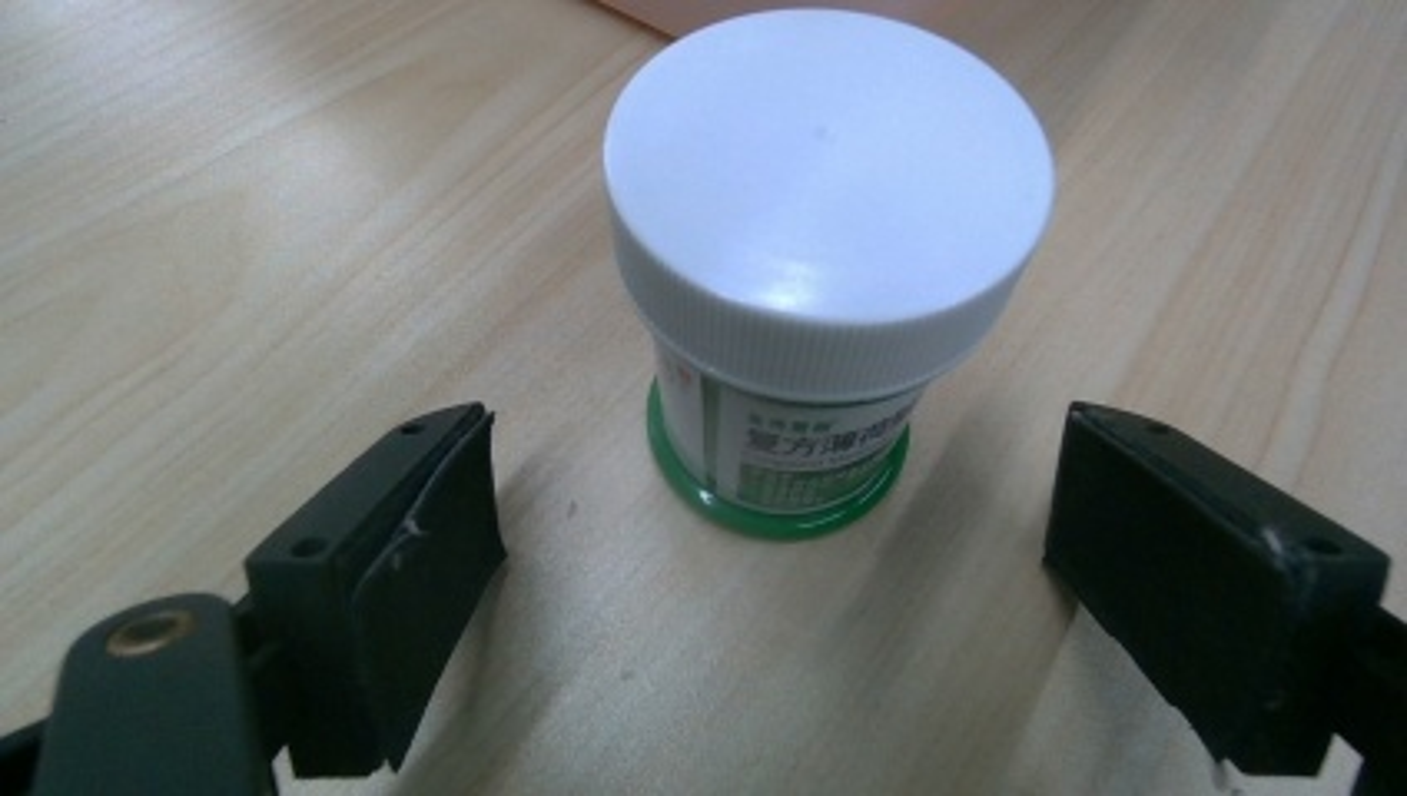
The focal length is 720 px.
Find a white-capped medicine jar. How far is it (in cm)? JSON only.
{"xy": [814, 263], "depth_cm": 5.8}
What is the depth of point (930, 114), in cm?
6.6
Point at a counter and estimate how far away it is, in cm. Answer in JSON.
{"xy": [250, 250], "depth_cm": 12.7}
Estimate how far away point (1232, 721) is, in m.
0.063
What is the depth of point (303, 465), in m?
0.107
